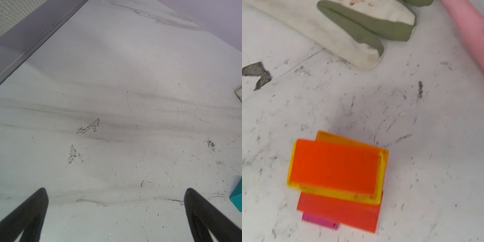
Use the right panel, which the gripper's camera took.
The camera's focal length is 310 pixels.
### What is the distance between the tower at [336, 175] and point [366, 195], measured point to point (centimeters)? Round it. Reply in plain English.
Looks like 2 cm.

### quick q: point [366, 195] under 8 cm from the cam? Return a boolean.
False

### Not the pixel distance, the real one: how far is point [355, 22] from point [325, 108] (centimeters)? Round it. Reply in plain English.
Looks like 8 cm.

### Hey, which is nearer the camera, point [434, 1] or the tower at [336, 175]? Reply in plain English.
Should be the tower at [336, 175].

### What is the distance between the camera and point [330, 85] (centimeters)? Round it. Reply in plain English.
It's 29 cm away.

